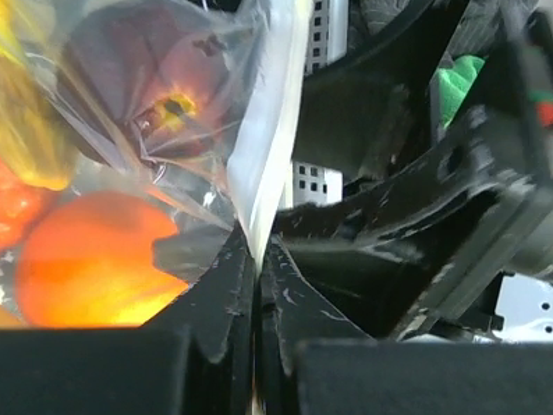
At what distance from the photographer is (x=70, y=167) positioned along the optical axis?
0.704ft

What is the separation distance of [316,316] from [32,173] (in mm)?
159

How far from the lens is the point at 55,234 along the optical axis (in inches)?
8.36

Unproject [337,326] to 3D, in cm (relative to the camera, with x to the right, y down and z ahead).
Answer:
(1.0, 1.9, 8.7)

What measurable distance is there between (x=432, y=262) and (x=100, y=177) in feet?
0.429

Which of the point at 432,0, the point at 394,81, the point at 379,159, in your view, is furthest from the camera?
the point at 379,159

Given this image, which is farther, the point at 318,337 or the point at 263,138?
the point at 263,138

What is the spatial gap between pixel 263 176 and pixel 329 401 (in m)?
0.103

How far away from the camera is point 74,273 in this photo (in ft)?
0.685

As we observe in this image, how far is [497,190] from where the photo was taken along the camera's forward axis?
13.6cm

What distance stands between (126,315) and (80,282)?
2.3 cm

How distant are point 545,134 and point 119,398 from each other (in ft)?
0.424

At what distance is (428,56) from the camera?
0.642ft

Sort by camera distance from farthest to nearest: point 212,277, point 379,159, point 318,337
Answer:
point 379,159 > point 212,277 > point 318,337

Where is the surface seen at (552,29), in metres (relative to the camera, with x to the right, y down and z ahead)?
(0.081, -0.052, 0.157)

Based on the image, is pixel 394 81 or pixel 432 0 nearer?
pixel 432 0

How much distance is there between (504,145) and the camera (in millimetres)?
137

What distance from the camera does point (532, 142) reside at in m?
0.133

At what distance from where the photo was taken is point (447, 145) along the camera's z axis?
0.146 metres

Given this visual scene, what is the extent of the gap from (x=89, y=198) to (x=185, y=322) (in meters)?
0.143

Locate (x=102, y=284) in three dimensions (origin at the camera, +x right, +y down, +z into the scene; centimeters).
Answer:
(-6.6, 2.9, 20.7)

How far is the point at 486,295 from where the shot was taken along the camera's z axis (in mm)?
495

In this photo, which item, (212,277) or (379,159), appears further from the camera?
(379,159)
